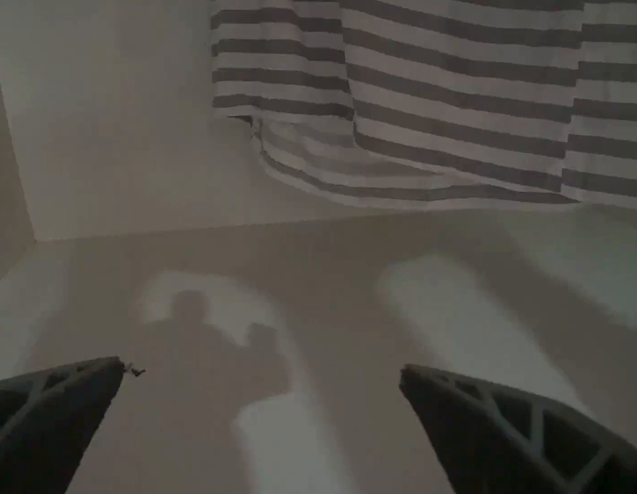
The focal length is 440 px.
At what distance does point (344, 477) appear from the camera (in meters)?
0.283

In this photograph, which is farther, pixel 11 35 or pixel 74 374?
pixel 11 35

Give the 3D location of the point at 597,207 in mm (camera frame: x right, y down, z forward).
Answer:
(512, -71, 802)

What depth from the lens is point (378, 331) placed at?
0.439 m

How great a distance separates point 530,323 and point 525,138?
0.626 feet

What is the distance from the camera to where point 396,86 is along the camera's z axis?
0.387 meters

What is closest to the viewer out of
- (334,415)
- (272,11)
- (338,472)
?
(338,472)

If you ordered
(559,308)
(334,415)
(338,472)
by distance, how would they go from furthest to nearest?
(559,308) → (334,415) → (338,472)

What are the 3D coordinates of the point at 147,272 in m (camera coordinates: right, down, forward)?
(-0.218, 0.034, 0.547)

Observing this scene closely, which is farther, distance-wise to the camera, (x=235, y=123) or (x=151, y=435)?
(x=235, y=123)

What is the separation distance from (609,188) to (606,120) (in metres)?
0.055

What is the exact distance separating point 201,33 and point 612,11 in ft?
1.578

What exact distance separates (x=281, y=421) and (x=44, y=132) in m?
0.538

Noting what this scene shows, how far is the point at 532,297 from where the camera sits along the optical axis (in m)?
0.505

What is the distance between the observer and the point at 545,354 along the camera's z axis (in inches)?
16.05

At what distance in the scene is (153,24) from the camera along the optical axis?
1.826ft

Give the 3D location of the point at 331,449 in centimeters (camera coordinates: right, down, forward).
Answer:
(1.2, 14.1, 30.5)

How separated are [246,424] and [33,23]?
58.3cm

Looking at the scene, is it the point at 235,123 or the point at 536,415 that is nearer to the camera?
the point at 536,415

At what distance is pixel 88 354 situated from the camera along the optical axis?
0.389 m

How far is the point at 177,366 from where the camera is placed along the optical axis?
1.254ft

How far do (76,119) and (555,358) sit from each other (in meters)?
0.656

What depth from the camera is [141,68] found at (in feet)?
1.888
